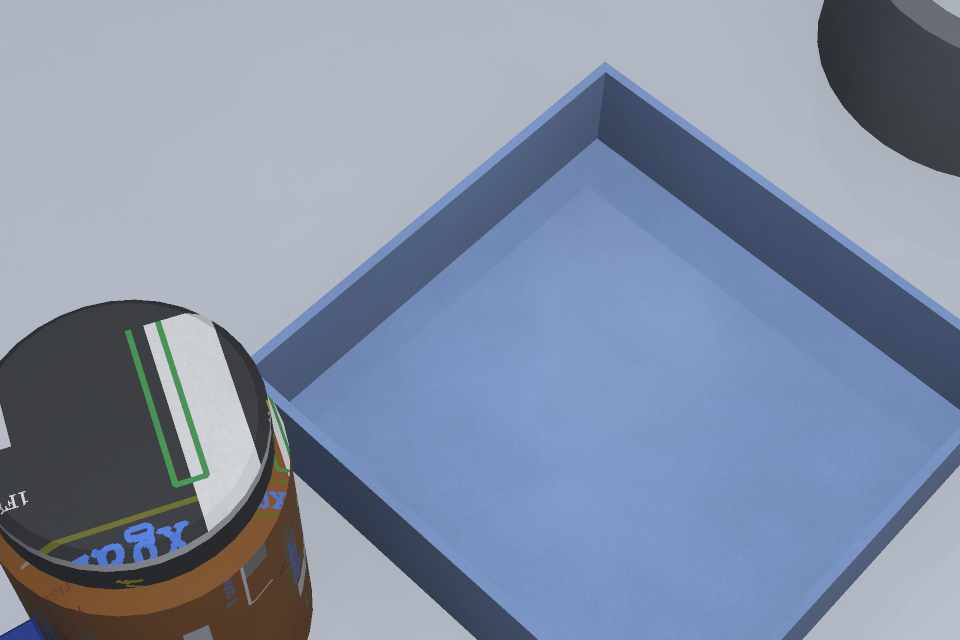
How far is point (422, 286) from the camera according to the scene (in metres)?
0.45

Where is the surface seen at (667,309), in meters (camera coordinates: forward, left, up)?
(0.444, -0.049, 0.003)

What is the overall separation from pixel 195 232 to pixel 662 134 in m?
0.13

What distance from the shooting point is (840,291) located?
435 millimetres

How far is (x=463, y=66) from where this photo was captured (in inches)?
19.26

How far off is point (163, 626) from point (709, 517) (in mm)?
146

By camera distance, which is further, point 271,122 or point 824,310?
point 271,122

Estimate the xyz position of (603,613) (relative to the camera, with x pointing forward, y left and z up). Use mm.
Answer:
(400, -29, -69)

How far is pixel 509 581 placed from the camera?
0.40 meters

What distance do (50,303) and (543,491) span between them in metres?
0.14

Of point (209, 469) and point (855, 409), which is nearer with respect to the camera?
point (209, 469)

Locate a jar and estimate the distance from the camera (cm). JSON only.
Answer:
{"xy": [147, 482], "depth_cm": 31.0}

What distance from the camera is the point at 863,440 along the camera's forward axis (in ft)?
1.40

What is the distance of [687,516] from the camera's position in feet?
1.36

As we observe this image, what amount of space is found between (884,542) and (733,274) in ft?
0.28

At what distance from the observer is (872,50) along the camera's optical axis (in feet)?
1.51

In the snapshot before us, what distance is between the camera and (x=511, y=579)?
1.326 ft
